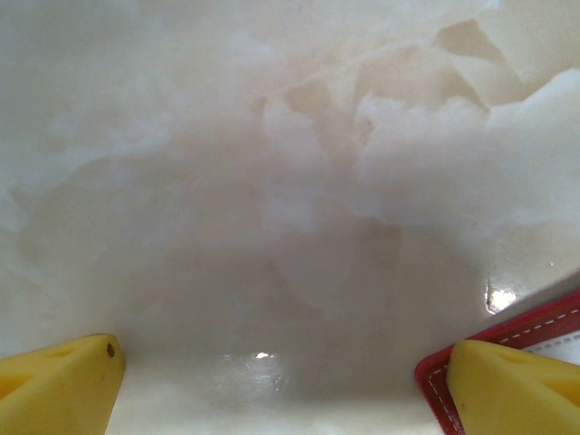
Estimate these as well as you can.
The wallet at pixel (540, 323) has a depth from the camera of 9 centimetres.
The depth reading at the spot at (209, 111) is 8 centimetres.
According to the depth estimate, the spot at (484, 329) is 9 centimetres from the camera.
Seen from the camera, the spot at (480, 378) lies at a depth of 8 centimetres.
